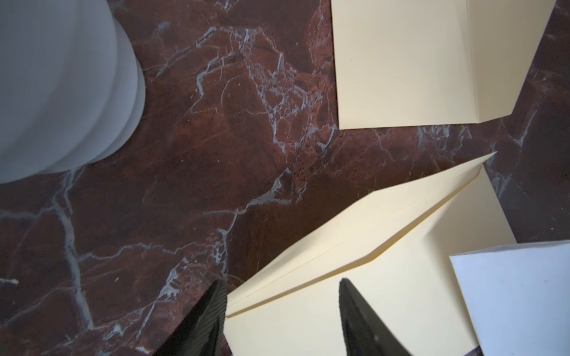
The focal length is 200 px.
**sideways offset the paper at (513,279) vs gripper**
Right by 13.9 centimeters

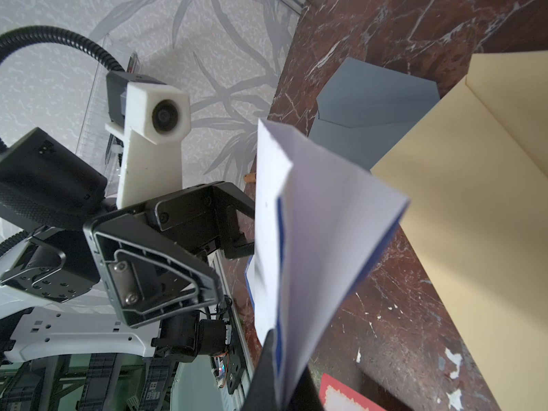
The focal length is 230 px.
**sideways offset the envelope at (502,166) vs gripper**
Right by 15.6 centimeters

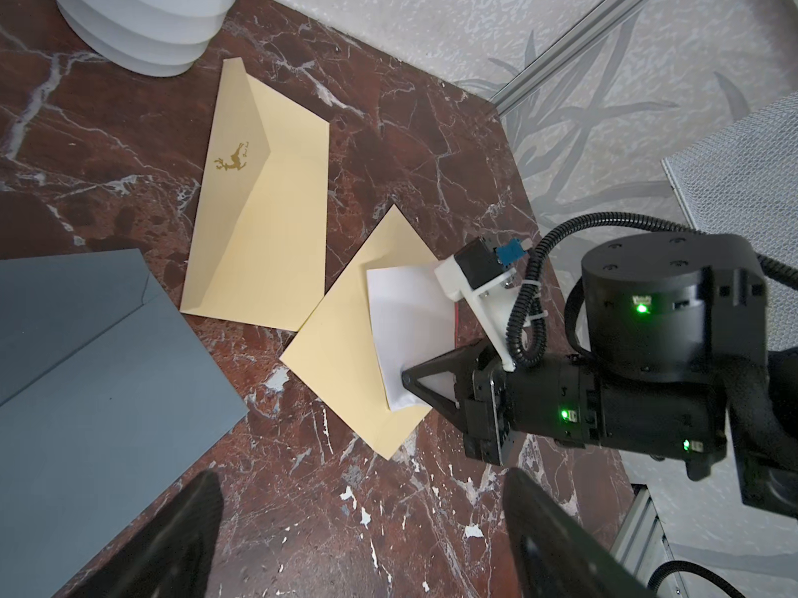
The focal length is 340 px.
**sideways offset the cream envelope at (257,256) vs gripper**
Left by 8.4 centimeters

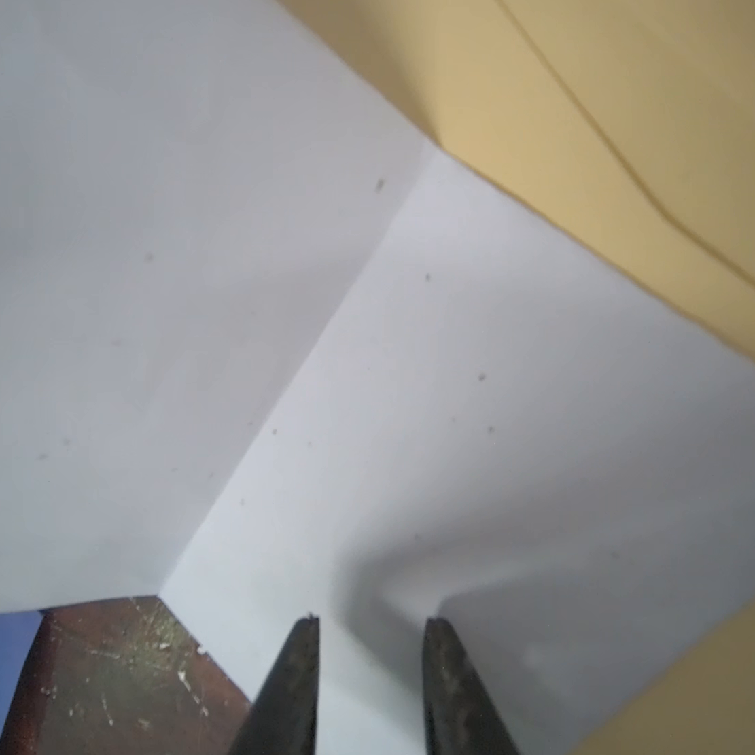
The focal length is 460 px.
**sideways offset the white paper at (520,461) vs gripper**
Right by 2.9 centimeters

